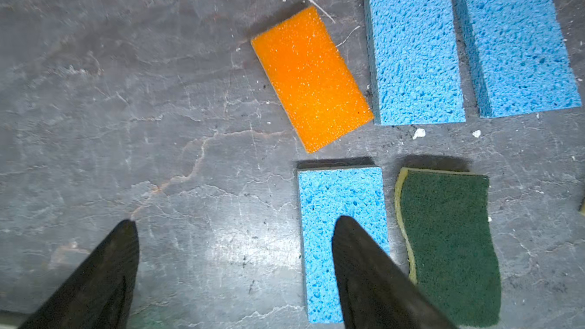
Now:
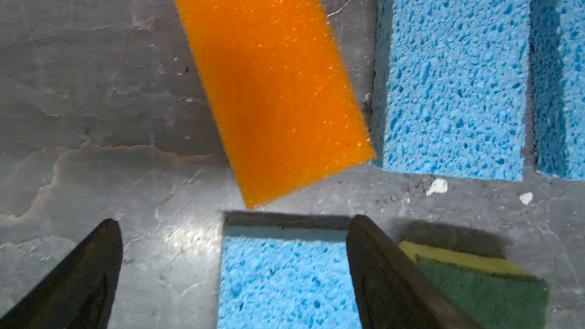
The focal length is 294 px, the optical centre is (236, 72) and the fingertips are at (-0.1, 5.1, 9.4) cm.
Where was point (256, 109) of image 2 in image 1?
[306, 101]
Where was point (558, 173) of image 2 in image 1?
[488, 114]
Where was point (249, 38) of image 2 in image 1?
[297, 64]
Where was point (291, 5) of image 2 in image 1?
[317, 44]
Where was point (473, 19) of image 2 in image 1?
[420, 35]
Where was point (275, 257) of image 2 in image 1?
[328, 179]
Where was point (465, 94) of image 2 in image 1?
[422, 77]
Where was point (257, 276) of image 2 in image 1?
[319, 190]
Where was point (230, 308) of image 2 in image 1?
[307, 209]
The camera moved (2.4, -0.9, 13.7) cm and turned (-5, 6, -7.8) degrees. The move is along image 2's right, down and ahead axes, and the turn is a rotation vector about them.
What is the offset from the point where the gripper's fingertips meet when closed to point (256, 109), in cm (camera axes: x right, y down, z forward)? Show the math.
Same point in image 1: (306, 101)
Lens distortion: small
Corrected for the turn = (306, 101) rotated by (5, -6, 7.8) degrees = (271, 82)
Parallax in y = 82 − 109 = -27 px
Pixels from centre = 82 − 72 = 10 px
Depth = (focal length × move down − pixels from centre × move ahead) / parallax = (294 × (-0.9) − 10 × 13.7) / (-27) = (-264.6 − 137) / (-27) = -401.6 / (-27) = 14.9 cm
Right of the camera = (x − centre x) × depth / focal length = (256 − 236) × 14.9 / 294 = 1.0 cm
Down from the camera = (y − centre y) × depth / focal length = (109 − 72) × 14.9 / 294 = 1.9 cm
From the fingertips = (right, down, depth) − fingertips = (1.0, 1.9, 14.9) − (-0.1, 5.1, 9.4) = (1.1, -3.2, 5.5) cm
Between the fingers? no
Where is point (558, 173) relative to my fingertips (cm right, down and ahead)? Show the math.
Same point in image 1: (488, 114)
Lens distortion: small
Corrected for the turn = (488, 114) rotated by (5, -6, 7.8) degrees = (431, 115)
Parallax in x = 431 − 558 = -127 px
Pixels from centre = 431 − 236 = 195 px
Depth = (focal length × move right − pixels from centre × move ahead) / parallax = (294 × 2.4 − 195 × 13.7) / (-127) = (705.6 − 2671.5) / (-127) = -1965.9 / (-127) = 15.5 cm
Right of the camera ≈ 17.0 cm
Down from the camera ≈ 5.0 cm
From the fingertips = (right, down, depth) − fingertips = (17.0, 5.0, 15.5) − (-0.1, 5.1, 9.4) = (17.1, -0.1, 6.1) cm
Between the fingers? no
